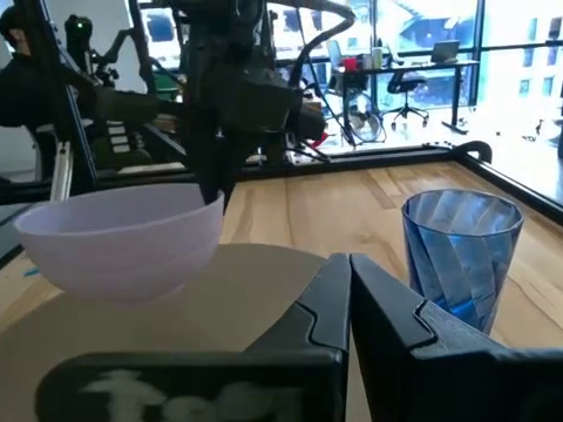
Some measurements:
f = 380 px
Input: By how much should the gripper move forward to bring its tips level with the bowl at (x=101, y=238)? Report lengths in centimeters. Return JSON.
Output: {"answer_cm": 10.5}
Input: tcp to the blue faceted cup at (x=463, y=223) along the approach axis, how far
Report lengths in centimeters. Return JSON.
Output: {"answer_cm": 19.5}
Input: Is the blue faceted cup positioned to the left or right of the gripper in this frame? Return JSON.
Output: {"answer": "right"}
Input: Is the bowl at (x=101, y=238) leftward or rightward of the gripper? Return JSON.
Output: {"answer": "left"}
